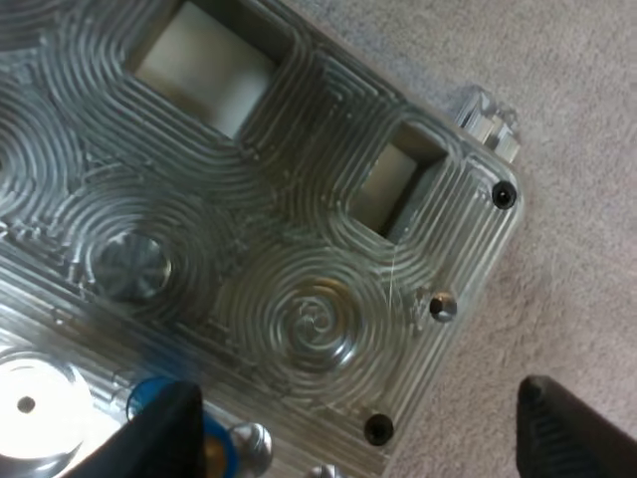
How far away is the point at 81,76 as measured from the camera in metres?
0.181

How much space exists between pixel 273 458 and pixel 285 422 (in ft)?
0.038

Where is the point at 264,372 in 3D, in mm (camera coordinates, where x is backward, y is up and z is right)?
(-197, -40, -20)

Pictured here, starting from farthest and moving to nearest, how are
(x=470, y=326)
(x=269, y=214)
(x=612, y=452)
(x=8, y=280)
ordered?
(x=470, y=326) > (x=269, y=214) > (x=8, y=280) > (x=612, y=452)

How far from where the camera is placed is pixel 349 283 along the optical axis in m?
0.206

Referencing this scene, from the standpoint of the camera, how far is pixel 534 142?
0.959 ft

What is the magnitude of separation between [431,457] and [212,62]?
192mm

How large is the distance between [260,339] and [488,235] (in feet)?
0.300

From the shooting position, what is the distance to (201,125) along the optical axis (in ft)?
0.631

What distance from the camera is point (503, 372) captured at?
286 millimetres

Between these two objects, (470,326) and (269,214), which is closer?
(269,214)

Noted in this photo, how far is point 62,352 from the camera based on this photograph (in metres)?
0.179

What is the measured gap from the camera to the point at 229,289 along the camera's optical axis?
0.194 metres

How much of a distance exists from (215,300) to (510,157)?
14.5 cm

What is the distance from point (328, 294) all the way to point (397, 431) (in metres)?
0.054

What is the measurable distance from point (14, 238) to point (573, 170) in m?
0.247

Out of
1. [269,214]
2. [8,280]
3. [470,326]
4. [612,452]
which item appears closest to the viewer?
[612,452]

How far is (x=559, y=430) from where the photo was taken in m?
0.090

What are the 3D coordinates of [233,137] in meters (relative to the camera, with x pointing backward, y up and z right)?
(-0.197, 0.036, -0.030)

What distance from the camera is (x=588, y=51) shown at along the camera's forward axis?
30.2cm

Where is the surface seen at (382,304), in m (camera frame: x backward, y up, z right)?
(-0.210, -0.019, 0.020)

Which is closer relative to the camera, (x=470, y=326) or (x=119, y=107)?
(x=119, y=107)

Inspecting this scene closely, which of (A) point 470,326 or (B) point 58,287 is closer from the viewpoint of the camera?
(B) point 58,287
